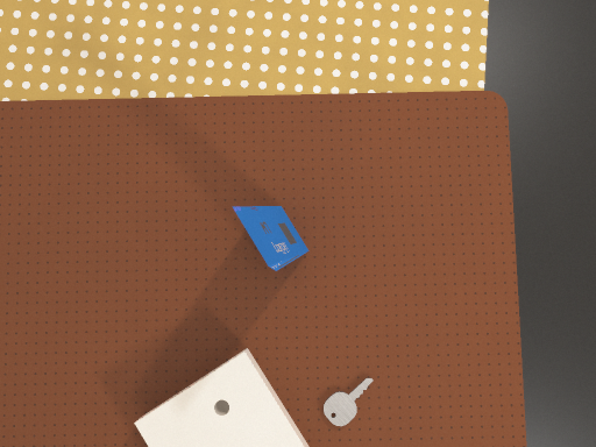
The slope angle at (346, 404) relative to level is 1 degree.
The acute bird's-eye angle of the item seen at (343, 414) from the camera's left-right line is 42 degrees.
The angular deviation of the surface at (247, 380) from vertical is 90 degrees.
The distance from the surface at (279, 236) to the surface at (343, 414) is 6 inches.
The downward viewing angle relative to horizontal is 84 degrees.
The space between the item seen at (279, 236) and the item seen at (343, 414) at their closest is 4 inches.
